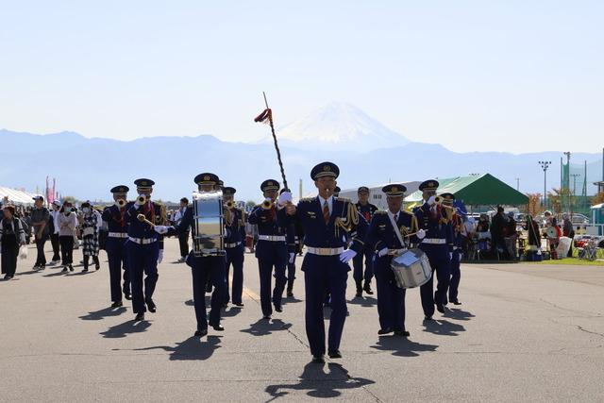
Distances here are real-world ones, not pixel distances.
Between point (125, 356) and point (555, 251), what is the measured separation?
23916 millimetres

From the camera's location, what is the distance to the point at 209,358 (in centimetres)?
904

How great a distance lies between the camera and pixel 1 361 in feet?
29.0

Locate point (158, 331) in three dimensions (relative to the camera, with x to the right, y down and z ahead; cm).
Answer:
(-179, 162, 1105)

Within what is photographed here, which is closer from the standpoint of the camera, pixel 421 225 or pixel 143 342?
pixel 143 342

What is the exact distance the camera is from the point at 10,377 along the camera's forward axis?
7.97m

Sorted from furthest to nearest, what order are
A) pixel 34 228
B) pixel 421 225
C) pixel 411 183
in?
pixel 411 183 → pixel 34 228 → pixel 421 225

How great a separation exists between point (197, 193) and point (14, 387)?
12.9 ft

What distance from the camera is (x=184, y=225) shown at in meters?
11.0

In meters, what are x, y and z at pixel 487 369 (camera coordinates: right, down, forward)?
(1.75, 1.58, 8.38)

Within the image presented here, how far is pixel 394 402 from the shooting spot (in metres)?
6.98

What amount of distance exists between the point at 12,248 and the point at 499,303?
11655 millimetres

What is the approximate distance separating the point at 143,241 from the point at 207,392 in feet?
18.3

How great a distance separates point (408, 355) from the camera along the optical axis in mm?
9289

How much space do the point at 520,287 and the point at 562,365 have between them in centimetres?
984

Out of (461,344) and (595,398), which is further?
(461,344)

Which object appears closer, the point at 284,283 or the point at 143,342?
the point at 143,342

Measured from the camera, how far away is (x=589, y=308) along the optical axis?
14.2m

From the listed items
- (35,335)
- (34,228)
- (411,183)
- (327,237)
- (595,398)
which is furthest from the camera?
(411,183)

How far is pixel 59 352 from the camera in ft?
30.7

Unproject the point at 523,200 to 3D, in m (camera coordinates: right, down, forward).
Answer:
(7.83, -0.03, 31.50)

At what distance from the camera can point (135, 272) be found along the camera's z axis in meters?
12.6

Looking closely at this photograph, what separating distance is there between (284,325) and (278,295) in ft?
5.14
